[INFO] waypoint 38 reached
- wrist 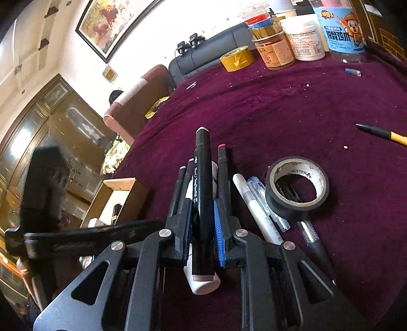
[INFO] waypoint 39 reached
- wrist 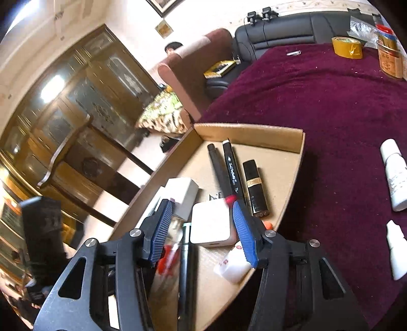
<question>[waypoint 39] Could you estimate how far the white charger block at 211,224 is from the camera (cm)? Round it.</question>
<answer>15</answer>
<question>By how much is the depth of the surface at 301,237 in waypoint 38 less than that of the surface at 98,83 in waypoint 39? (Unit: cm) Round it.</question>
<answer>205</answer>
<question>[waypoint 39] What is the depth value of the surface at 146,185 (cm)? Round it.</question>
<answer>25</answer>
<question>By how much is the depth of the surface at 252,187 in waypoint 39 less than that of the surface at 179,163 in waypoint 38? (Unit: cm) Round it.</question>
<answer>11</answer>
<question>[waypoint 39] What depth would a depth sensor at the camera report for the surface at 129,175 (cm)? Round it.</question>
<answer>222</answer>
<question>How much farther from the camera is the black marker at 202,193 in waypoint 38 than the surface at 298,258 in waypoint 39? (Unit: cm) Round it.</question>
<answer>6</answer>
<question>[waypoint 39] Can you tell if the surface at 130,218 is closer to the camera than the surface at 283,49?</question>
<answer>Yes.</answer>
